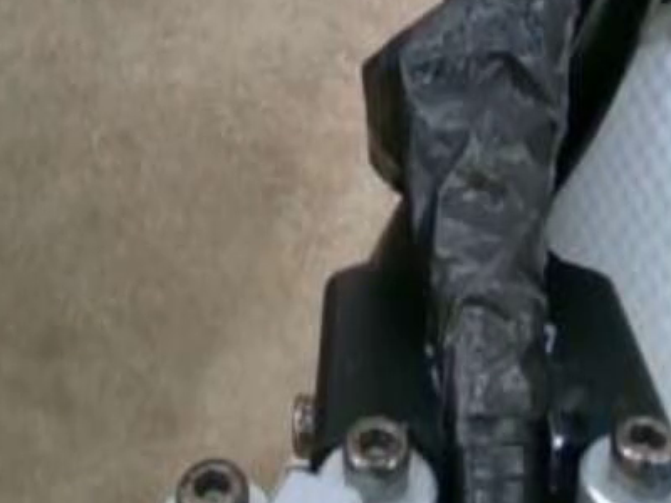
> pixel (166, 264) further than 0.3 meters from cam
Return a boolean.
true
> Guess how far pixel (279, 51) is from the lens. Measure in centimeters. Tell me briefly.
The range from the camera to pixel (279, 51) is 55.8 centimeters.
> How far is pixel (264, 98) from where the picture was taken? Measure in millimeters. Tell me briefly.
Looking through the camera, pixel (264, 98) is about 545 millimeters away.
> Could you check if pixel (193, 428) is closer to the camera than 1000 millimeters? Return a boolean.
true
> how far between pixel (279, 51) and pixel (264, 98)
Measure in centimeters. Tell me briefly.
Between pixel (279, 51) and pixel (264, 98), the distance is 3.0 centimeters.
